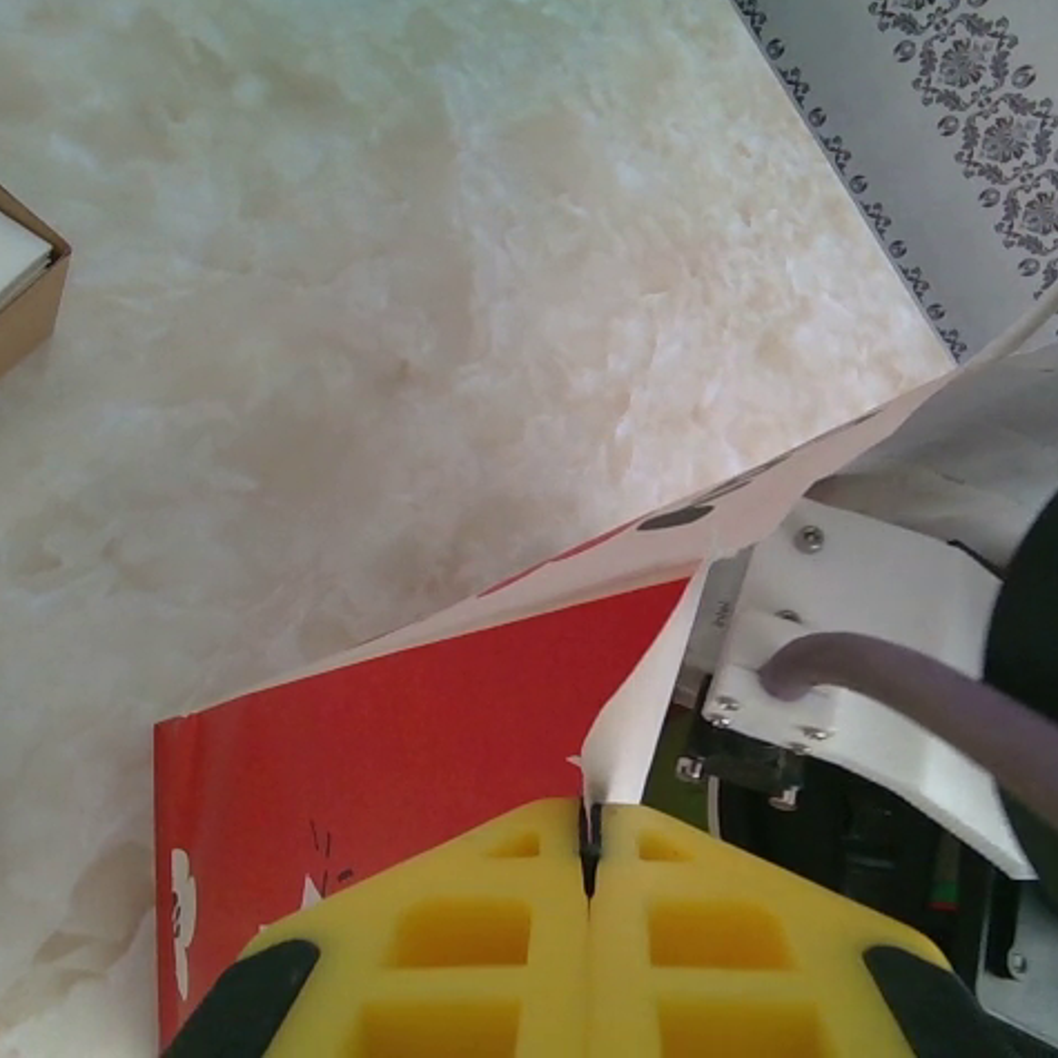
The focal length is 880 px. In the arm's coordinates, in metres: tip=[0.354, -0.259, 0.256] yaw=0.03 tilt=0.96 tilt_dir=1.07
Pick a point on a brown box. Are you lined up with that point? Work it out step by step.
Brown box: pixel (23, 324)
Spot straight below the gripper: (237, 837)
Error right in the image: about -0.065 m
Error up in the image: about 0.147 m
Image right, in the arm's axes = (cos(yaw), sin(yaw)) = (cos(0.03), sin(0.03)) = (1.000, 0.030)
Image up, in the arm's axes = (-sin(yaw), cos(yaw)) = (-0.030, 1.000)
Move = error right * image right + error up * image up = -0.065 * (1.000, 0.030) + 0.147 * (-0.030, 1.000) = (-0.069, 0.145) m
Goal = tip + move = (0.354, -0.259) + (-0.069, 0.145) = (0.285, -0.114) m
Length of the move = sqrt((-0.069)^2 + 0.145^2) = 0.161 m
Lined up (within 0.02 m)? 0.161 >= 0.02, so no
